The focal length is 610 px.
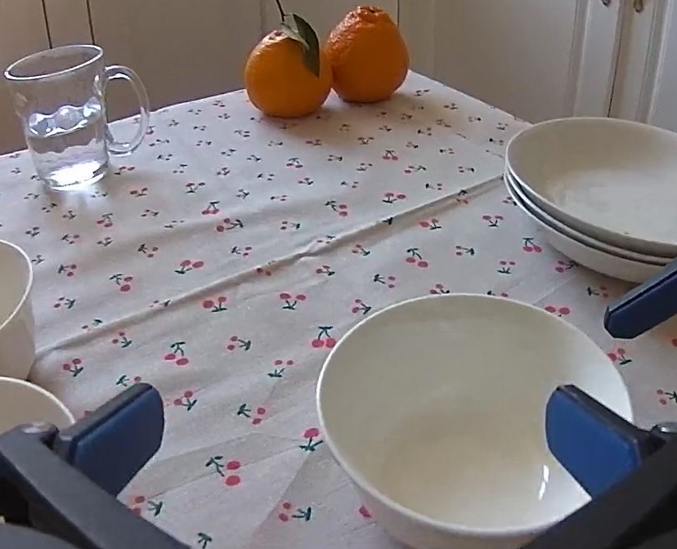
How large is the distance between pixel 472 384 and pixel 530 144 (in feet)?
0.736

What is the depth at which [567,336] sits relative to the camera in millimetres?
225

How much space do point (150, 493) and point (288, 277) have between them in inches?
6.10

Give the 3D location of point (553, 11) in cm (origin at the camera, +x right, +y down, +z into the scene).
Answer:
(41.4, -50.4, 104.4)

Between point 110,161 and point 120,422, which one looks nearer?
point 120,422

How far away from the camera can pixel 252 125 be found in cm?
53.3

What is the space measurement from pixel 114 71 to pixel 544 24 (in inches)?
36.88

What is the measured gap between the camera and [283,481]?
0.239m

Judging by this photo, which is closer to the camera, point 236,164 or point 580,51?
point 236,164

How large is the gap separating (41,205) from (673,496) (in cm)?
45.1

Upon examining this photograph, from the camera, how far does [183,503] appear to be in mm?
230

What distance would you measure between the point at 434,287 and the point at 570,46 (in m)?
0.918

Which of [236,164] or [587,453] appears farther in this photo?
[236,164]

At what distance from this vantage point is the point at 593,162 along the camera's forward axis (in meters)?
0.425

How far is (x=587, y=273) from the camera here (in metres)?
0.346

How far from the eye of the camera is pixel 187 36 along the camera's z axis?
1174 millimetres

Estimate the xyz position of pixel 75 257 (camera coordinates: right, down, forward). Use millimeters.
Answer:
(-169, -9, 366)

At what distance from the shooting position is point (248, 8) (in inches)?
47.83

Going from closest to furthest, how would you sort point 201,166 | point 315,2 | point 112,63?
point 201,166 → point 112,63 → point 315,2

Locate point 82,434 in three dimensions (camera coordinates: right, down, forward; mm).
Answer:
(-46, 29, 101)

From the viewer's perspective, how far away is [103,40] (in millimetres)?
1078

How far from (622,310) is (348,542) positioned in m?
0.135

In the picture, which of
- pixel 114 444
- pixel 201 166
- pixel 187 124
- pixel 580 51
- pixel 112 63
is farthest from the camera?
pixel 112 63
